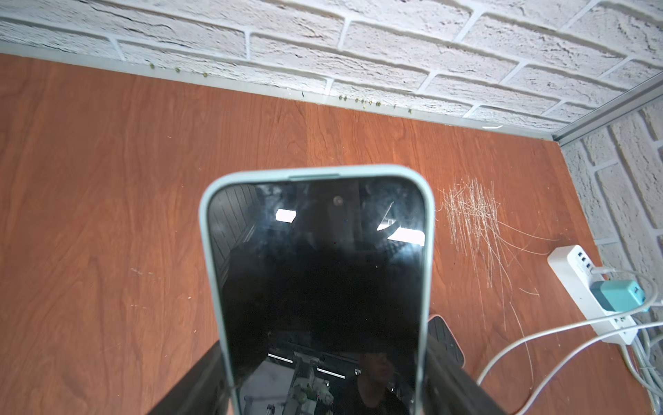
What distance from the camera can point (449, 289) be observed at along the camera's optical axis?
0.359 metres

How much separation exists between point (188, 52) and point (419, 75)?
1.224 feet

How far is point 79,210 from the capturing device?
270mm

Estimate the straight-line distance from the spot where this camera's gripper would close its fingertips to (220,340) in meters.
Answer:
0.041

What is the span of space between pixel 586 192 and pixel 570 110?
18.1 centimetres

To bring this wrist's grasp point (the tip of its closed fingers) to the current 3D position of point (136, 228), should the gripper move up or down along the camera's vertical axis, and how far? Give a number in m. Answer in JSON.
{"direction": "up", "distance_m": 0.032}

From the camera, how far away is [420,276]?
0.253 ft

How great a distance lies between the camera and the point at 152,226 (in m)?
0.285

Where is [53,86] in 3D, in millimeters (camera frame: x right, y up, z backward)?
(-357, 154, -303)

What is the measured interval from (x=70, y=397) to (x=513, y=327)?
564mm

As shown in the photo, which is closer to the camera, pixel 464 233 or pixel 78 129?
pixel 78 129

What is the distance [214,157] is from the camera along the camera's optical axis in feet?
1.077

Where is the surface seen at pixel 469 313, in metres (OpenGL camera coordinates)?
(0.219, -0.145, -0.356)

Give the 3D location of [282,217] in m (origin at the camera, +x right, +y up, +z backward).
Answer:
(-0.014, -0.001, -0.075)

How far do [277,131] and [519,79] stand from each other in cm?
44.8

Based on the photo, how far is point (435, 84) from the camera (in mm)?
425

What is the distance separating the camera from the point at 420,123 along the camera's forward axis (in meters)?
0.447

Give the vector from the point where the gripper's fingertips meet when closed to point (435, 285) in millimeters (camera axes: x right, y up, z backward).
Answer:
(167, -54, -261)

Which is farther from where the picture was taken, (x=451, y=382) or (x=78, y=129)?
(x=78, y=129)

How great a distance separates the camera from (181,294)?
271 millimetres

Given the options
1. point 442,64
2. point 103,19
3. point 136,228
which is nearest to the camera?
point 136,228

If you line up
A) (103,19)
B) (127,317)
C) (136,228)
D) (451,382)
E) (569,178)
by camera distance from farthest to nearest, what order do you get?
(569,178) → (103,19) → (136,228) → (127,317) → (451,382)

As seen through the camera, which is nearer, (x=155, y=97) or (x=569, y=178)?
(x=155, y=97)

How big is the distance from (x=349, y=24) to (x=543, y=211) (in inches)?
19.16

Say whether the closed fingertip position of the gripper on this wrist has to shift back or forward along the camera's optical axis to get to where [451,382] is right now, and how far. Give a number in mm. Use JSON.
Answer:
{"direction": "back", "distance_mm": 27}

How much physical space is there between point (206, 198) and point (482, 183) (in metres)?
0.500

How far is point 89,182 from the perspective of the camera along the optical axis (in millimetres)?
281
